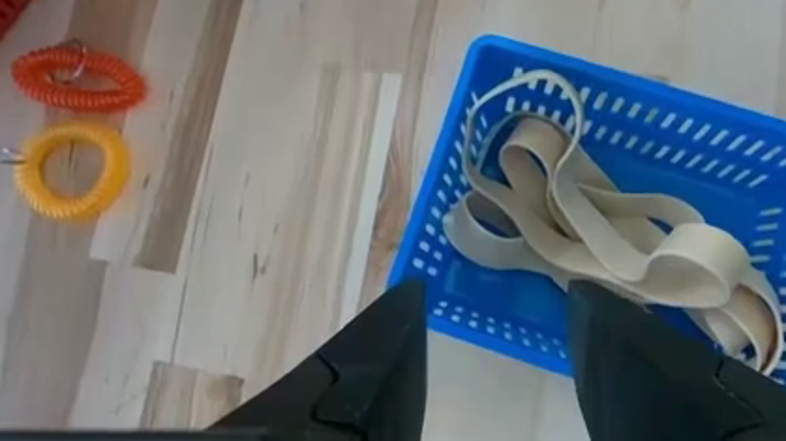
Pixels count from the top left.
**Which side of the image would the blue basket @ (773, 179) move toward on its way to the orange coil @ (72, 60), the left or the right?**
Left.

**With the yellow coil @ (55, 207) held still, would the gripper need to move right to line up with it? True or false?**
False.

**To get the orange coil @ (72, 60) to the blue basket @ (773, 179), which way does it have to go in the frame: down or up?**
Down.

